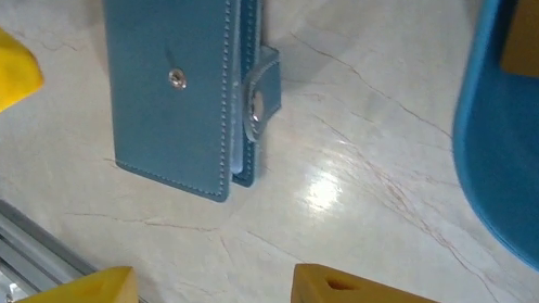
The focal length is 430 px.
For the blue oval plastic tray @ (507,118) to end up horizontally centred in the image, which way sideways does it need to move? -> left
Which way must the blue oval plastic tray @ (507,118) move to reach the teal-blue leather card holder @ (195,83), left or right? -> left
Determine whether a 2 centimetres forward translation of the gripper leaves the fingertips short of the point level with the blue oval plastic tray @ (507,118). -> yes
